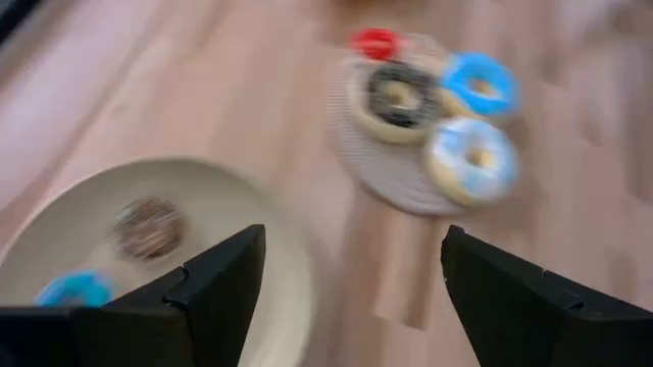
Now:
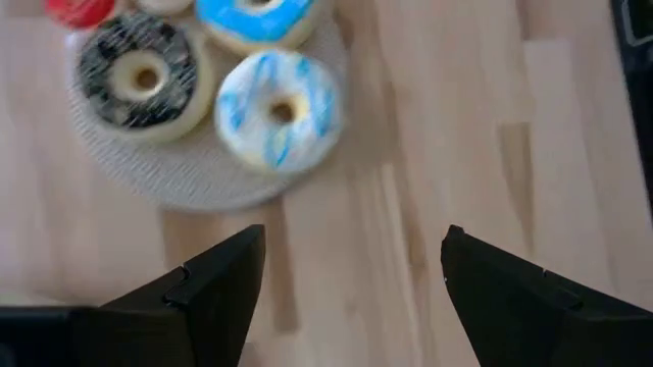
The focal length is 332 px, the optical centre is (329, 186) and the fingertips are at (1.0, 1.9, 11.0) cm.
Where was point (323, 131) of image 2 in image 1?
[504, 181]
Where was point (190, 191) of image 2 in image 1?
[383, 179]
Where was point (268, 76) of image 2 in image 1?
[478, 133]
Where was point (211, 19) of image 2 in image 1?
[452, 88]
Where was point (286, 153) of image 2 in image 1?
[474, 182]
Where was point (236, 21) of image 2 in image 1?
[468, 96]
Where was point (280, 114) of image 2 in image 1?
[470, 160]
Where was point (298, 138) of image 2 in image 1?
[487, 177]
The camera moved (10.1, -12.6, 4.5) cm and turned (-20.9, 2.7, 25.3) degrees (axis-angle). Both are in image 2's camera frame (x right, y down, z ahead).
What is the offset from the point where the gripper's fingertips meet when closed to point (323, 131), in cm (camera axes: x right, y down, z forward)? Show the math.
Same point in image 1: (504, 181)
Lens distortion: small
Corrected for the turn = (504, 181) rotated by (20.9, -2.7, -25.3) degrees = (456, -22)
Parallax in y = -22 - 131 = -153 px
Pixels from centre = -22 - 186 = -208 px
Depth = (focal length · move down - pixels from centre · move ahead) / parallax = (332 · (-12.6) - (-208) · 4.5) / (-153) = (-4183.2 - (-936)) / (-153) = -3247.2 / (-153) = 21.2 cm
Right of the camera = (x - centre x) · depth / focal length = (323 - 329) · 21.2 / 332 = -0.4 cm
Down from the camera = (y - centre y) · depth / focal length = (131 - 186) · 21.2 / 332 = -3.5 cm
From the fingertips = (right, down, depth) - fingertips = (-0.4, -3.5, 21.2) - (1.0, 1.9, 11.0) = (-1.4, -5.4, 10.2) cm
Between the fingers? no
